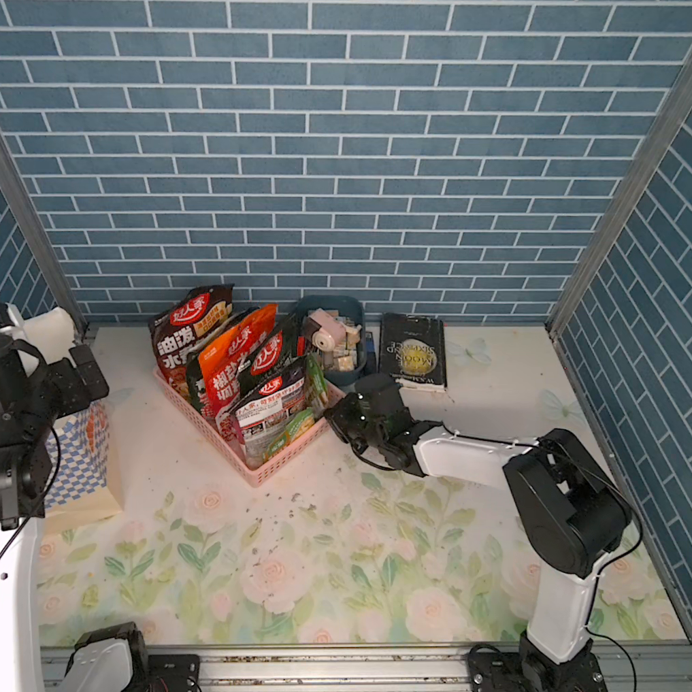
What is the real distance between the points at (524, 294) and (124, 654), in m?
1.105
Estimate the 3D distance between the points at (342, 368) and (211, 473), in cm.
36.4
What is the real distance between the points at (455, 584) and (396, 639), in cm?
13.9
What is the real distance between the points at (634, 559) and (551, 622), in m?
0.391
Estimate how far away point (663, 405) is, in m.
0.914
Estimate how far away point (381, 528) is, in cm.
91.4
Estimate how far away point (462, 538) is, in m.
0.894
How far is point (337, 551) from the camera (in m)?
0.883
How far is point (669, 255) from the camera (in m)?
0.902
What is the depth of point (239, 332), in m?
0.882
